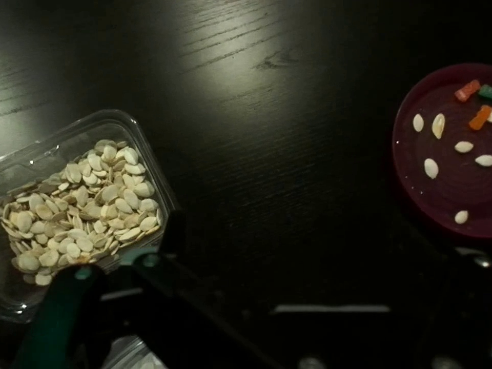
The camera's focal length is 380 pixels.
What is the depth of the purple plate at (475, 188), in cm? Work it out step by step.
Physical size ~ 18.8 cm
Edges: (466, 63), (466, 235)
Size in the image = 235 - 63 = 172 px
Distance from the camera = focal length * physical size / size in the image = 380 * 18.8 / 172 = 41.5 cm
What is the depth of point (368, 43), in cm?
43.4
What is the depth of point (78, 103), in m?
0.416
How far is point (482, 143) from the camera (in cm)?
41.8
